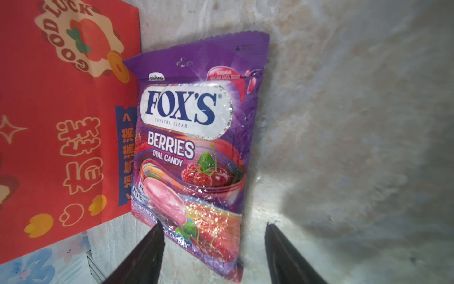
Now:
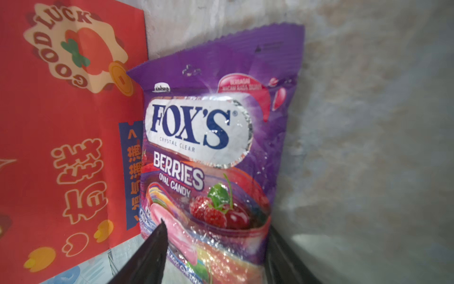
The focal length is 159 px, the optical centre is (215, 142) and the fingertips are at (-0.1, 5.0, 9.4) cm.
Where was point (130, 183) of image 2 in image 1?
[123, 162]
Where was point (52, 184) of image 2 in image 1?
[56, 154]
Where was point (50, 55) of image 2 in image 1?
[57, 40]
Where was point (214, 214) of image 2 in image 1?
[202, 177]
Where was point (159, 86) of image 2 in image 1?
[153, 76]
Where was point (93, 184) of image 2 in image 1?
[91, 159]
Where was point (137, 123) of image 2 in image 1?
[132, 108]
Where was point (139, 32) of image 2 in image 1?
[134, 27]
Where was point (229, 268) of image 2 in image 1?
[212, 219]
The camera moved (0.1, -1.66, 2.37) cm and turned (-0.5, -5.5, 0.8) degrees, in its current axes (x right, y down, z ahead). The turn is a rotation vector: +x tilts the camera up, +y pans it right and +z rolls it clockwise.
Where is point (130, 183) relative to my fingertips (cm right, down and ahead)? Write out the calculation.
Same point in image 1: (123, 162)
Lens distortion: small
Corrected for the turn = (123, 162) rotated by (0.5, 5.5, -0.8) degrees = (143, 161)
Shift in y = 161 - 183 = -22 px
Pixels from centre = 161 - 142 = 19 px
Depth = (focal length × move down - pixels from centre × move ahead) / shift = (159 × (-1.66) - 19 × 2.37) / (-22) = (-263.94 - 45.03) / (-22) = -308.97 / (-22) = 14.0 cm
Right of the camera ≈ -7.4 cm
Down from the camera ≈ 3.4 cm
Offset = (right, down, depth) - fingertips = (-7.4, 3.4, 14.0) - (-0.1, 5.0, 9.4) = (-7.3, -1.6, 4.6) cm
Between the fingers? no
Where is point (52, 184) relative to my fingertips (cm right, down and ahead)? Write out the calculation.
Same point in image 1: (56, 154)
Lens distortion: small
Corrected for the turn = (56, 154) rotated by (0.5, 5.5, -0.8) degrees = (84, 154)
Shift in x = 84 - 52 = 32 px
Pixels from centre = 84 - 215 = -131 px
Depth = (focal length × move right - pixels from centre × move ahead) / shift = (159 × 0.1 - (-131) × 2.37) / 32 = (15.9 - (-310.47)) / 32 = 326.37 / 32 = 10.2 cm
Right of the camera ≈ -10.4 cm
Down from the camera ≈ 2.5 cm
Offset = (right, down, depth) - fingertips = (-10.4, 2.5, 10.2) - (-0.1, 5.0, 9.4) = (-10.3, -2.5, 0.8) cm
Between the fingers? no
